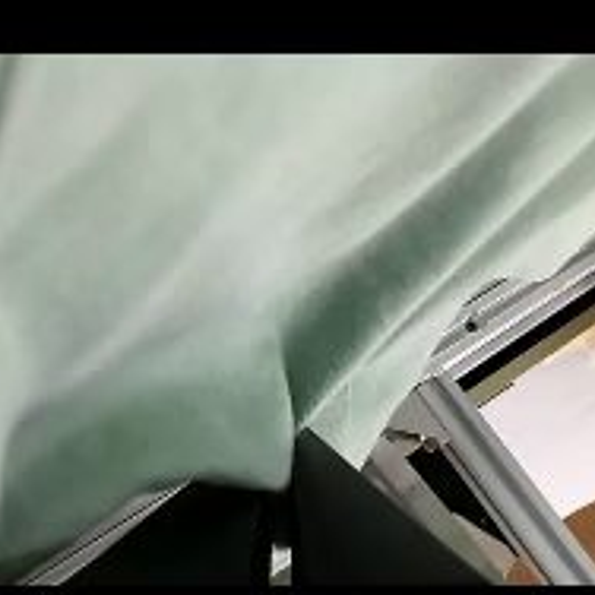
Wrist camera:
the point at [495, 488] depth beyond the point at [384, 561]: 25.8 cm
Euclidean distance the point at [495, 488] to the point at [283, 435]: 28.2 cm
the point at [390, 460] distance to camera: 38.6 cm
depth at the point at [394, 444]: 38.5 cm
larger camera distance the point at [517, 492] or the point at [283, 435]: the point at [517, 492]
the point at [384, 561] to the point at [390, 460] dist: 28.2 cm
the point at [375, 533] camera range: 11.6 cm
